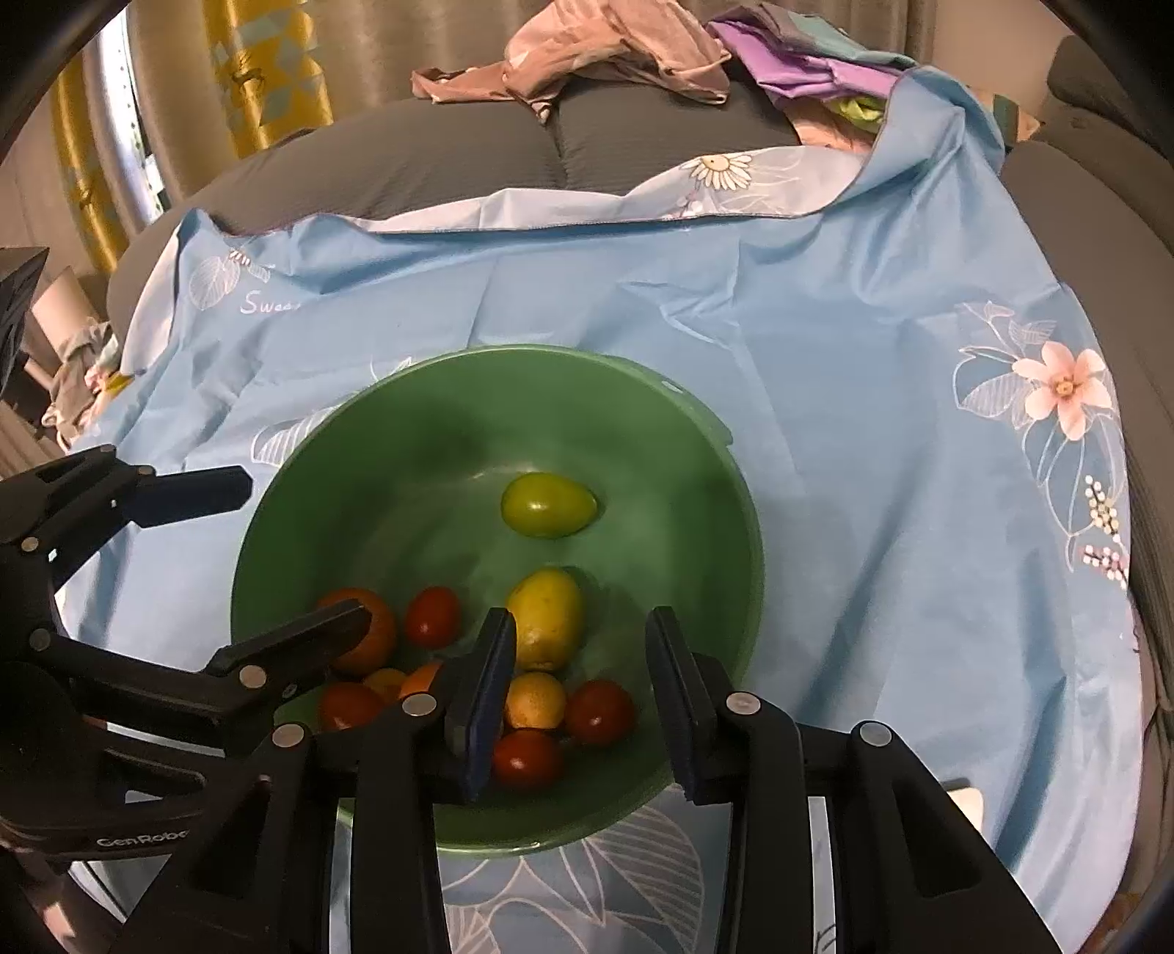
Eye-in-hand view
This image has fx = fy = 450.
- If a marble started at the green bowl located at [385, 501] and rolled straight toward the right edge of the photo, would it cross the photo's centre line?
- Yes.
- Turn the image a quarter turn anticlockwise: which of the red tomato-like fruit located at [527, 759] or the green fruit located at [540, 505] is then nearer the left-hand edge?
- The green fruit.
- If the photo were rotated 360 degrees, which side would the green bowl located at [385, 501] end up on, left or right?
- Left.
- If pixel rows were numbered from the bottom of the photo upward, which of the green fruit located at [540, 505] or the red tomato located at [601, 713] would sit on a lower-numbered row?
- The red tomato.
